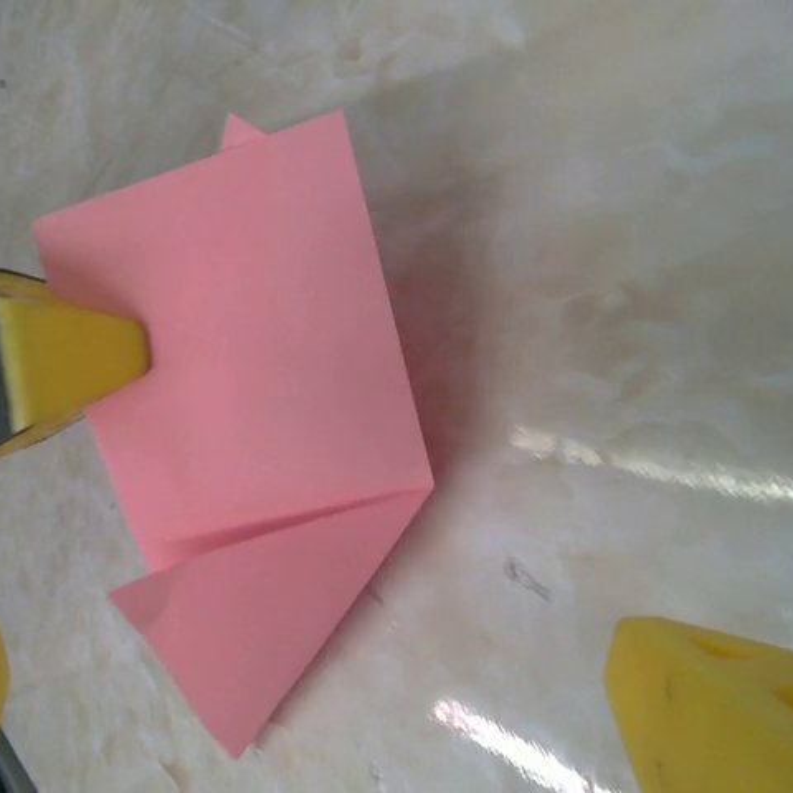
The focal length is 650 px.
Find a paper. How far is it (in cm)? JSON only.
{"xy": [265, 458], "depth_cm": 16.8}
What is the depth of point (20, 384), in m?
0.152
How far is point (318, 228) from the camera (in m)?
0.157
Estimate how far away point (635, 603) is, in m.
0.142
